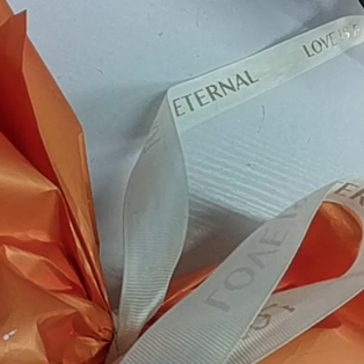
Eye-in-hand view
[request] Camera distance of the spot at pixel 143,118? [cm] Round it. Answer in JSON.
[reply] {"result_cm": 20}
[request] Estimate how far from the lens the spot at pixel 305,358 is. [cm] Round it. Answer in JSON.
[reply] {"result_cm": 10}
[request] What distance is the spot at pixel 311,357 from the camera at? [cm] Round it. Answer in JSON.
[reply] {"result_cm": 11}
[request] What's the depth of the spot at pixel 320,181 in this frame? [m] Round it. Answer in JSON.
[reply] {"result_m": 0.22}
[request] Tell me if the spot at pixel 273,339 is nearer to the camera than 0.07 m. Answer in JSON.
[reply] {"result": false}
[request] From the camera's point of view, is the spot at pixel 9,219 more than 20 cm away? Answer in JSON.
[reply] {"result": false}
